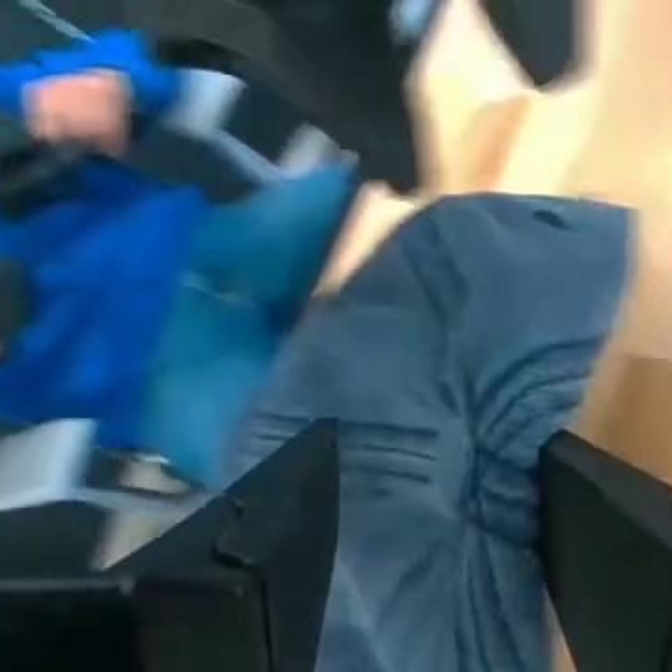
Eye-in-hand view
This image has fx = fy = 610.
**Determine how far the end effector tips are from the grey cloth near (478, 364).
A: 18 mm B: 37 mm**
A

